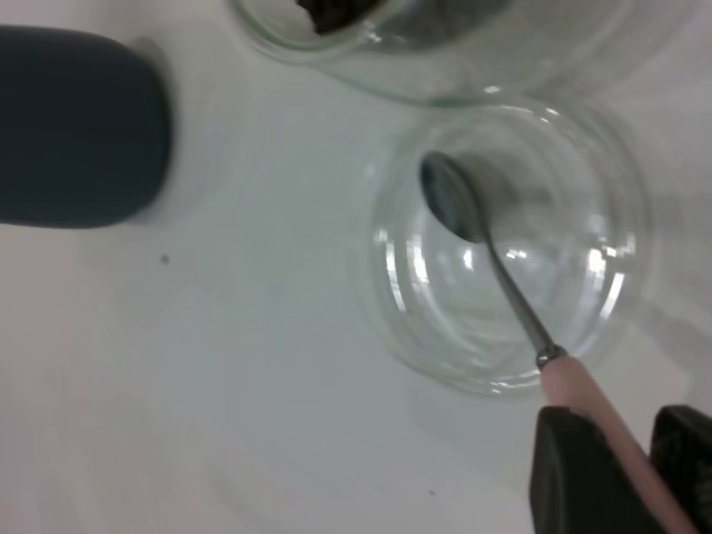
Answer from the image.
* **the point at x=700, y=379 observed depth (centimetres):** 15.9
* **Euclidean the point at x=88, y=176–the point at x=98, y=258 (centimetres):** 9.6
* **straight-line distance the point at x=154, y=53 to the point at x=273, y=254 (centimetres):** 13.2
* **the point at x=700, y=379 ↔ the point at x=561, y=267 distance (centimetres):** 4.2
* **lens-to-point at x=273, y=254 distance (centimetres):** 27.1
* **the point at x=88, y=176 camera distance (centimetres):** 30.2
